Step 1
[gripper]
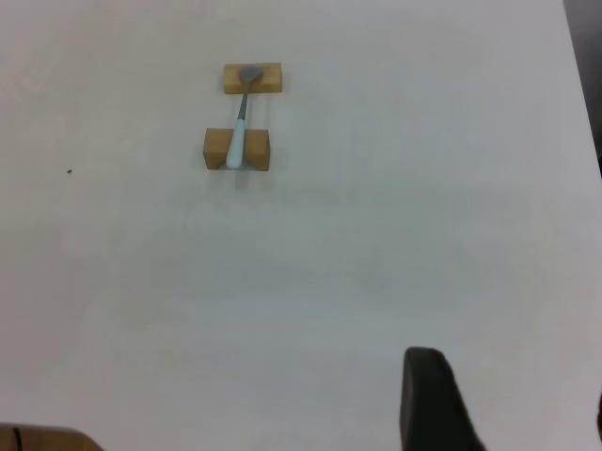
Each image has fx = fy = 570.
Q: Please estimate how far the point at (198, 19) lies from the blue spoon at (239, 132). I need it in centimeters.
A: Around 21.7 centimetres
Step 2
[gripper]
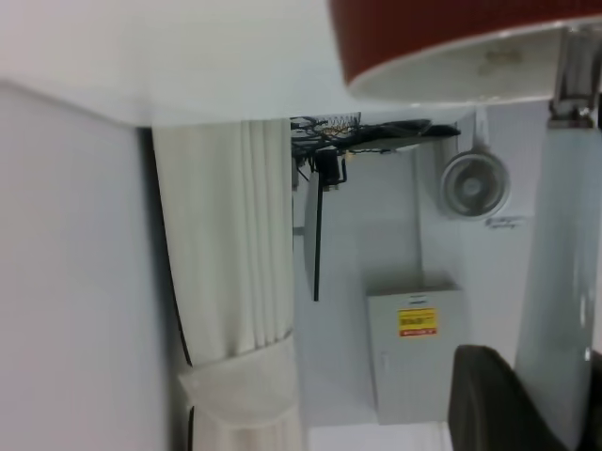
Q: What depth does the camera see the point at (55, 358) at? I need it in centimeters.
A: Around 50.4 centimetres
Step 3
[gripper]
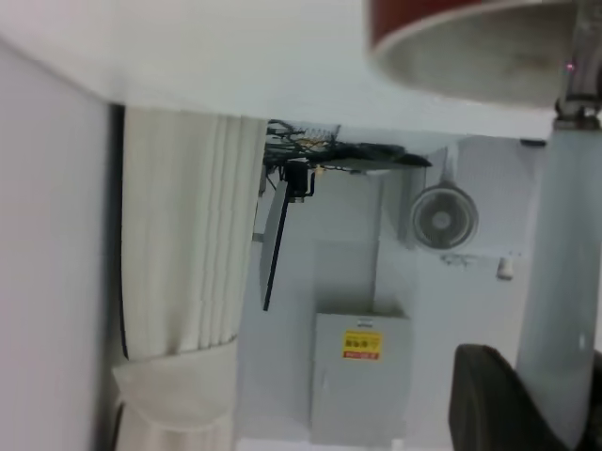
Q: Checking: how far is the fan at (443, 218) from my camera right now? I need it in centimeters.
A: Around 313.3 centimetres
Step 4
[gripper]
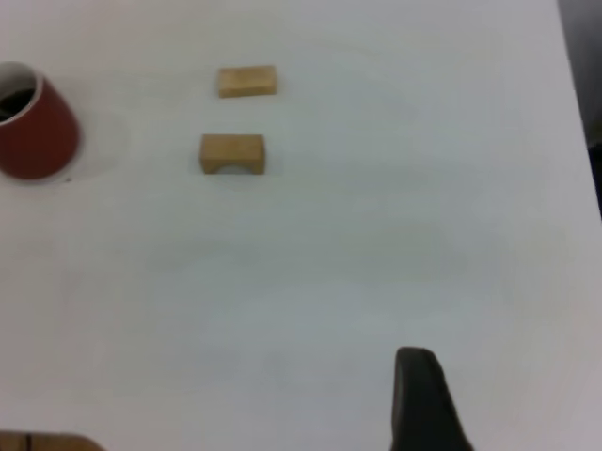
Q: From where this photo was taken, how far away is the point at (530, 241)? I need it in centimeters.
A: Around 53.4 centimetres
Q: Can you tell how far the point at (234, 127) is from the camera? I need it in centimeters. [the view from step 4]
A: Around 61.3 centimetres
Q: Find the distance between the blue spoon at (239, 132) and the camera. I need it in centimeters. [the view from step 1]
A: Around 54.9 centimetres
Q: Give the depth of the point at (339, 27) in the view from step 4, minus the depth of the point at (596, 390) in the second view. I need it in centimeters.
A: 56.5 centimetres
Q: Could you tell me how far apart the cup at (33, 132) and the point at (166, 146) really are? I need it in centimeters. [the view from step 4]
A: Around 12.6 centimetres
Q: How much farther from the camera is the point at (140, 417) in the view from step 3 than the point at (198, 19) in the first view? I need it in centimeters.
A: 12.0 centimetres
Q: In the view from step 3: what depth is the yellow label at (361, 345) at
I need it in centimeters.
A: Around 357.1 centimetres
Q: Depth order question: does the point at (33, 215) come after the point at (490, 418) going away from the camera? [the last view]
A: Yes
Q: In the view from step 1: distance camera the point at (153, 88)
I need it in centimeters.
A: Around 63.2 centimetres
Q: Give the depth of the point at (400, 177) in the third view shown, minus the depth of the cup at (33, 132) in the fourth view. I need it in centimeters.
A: 301.3 centimetres
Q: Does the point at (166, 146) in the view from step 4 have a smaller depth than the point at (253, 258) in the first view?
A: No
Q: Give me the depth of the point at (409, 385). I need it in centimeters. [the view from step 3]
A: Around 356.1 centimetres
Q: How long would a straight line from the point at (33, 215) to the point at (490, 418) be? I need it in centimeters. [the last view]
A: Around 45.9 centimetres
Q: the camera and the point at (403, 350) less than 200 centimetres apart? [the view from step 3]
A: No
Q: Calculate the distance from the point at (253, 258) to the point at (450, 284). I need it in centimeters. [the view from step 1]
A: Around 17.7 centimetres
